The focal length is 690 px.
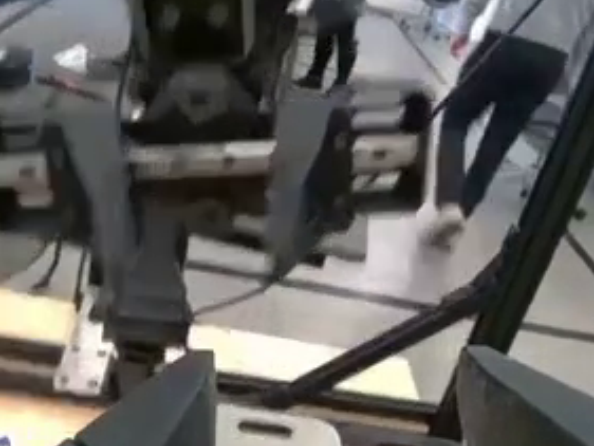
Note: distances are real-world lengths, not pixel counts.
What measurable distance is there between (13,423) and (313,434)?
0.999ft

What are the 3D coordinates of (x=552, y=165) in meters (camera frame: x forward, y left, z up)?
(0.648, -0.237, 0.052)

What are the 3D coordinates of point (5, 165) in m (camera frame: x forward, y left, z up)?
(0.279, 0.121, 0.023)

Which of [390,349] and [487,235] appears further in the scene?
[487,235]

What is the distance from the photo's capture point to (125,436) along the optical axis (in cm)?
7.3

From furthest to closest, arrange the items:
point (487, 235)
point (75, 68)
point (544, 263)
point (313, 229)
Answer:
point (487, 235)
point (75, 68)
point (544, 263)
point (313, 229)

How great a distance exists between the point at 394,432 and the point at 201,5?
1.957 ft

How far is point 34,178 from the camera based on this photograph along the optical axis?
0.934ft

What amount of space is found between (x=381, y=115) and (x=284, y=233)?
0.255 feet

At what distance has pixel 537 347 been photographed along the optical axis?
8.924 feet

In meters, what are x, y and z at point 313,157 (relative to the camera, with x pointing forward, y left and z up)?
(0.267, -0.006, 0.025)

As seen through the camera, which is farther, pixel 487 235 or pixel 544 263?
pixel 487 235

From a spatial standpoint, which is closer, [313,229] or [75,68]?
[313,229]

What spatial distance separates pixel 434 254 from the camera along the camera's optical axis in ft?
10.645

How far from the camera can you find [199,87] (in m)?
0.284

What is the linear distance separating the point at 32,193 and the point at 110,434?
0.774ft

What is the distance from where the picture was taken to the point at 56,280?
2.246m

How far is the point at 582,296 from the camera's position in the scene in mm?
3198

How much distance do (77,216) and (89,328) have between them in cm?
55.2

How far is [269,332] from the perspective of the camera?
239.6cm

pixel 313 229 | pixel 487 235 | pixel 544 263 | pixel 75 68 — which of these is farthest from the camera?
pixel 487 235

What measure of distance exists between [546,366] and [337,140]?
2.591 m

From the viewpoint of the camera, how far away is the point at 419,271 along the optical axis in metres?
3.057
